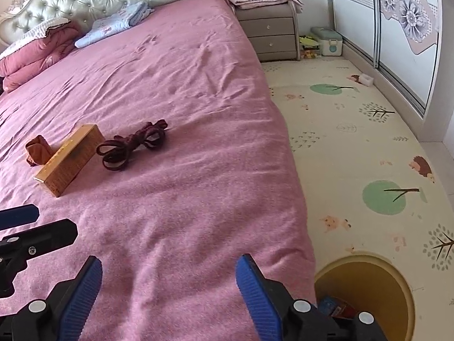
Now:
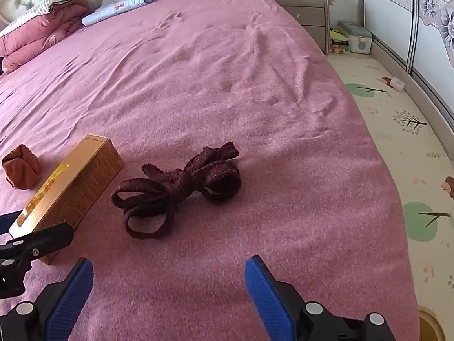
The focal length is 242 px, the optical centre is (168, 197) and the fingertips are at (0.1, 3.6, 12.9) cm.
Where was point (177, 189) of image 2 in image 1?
[130, 142]
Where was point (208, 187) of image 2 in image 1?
[147, 141]
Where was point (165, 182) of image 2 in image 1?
[124, 141]
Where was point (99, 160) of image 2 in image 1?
[90, 137]
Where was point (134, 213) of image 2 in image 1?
[107, 158]
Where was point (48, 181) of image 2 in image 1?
[56, 153]
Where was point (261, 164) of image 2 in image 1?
[180, 129]
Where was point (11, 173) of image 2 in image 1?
[32, 153]
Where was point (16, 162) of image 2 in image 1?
[36, 145]
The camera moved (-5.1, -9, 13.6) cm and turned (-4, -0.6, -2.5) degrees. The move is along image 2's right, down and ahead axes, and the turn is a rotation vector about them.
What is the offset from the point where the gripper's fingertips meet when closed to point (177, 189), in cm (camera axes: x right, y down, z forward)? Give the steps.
In image 1: (130, 142)
Lens distortion: small
Corrected for the turn = (130, 142) rotated by (4, 0.6, 2.5) degrees = (135, 122)
Shift in y = 122 - 189 = -67 px
Pixels from centre = 122 - 197 = -75 px
Depth = (focal length * move down - pixels from centre * move ahead) / shift = (242 * (-9) - (-75) * 13.6) / (-67) = (-2178 - (-1020)) / (-67) = -1158 / (-67) = 17.3 cm
Right of the camera = (x - centre x) * depth / focal length = (177 - 168) * 17.3 / 242 = 0.6 cm
Down from the camera = (y - centre y) * depth / focal length = (189 - 197) * 17.3 / 242 = -0.6 cm
From the fingertips = (right, down, depth) - fingertips = (0.6, -0.6, 17.3) - (0.1, 3.6, 12.9) = (0.5, -4.2, 4.4) cm
Between the fingers? no
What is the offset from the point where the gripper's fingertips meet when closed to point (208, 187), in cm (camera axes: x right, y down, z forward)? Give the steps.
In image 1: (147, 141)
Lens distortion: small
Corrected for the turn = (147, 141) rotated by (4, 0.6, 2.5) degrees = (152, 122)
Shift in y = 122 - 187 = -65 px
Pixels from centre = 122 - 197 = -75 px
Depth = (focal length * move down - pixels from centre * move ahead) / shift = (242 * (-9) - (-75) * 13.6) / (-65) = (-2178 - (-1020)) / (-65) = -1158 / (-65) = 17.8 cm
Right of the camera = (x - centre x) * depth / focal length = (208 - 168) * 17.8 / 242 = 2.9 cm
Down from the camera = (y - centre y) * depth / focal length = (187 - 197) * 17.8 / 242 = -0.7 cm
From the fingertips = (right, down, depth) - fingertips = (2.9, -0.7, 17.8) - (0.1, 3.6, 12.9) = (2.8, -4.3, 4.9) cm
Between the fingers? no
